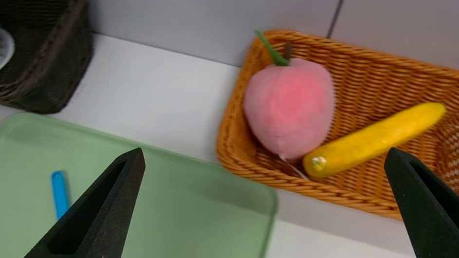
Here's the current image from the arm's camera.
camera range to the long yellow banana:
369 mm
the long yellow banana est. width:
38 mm
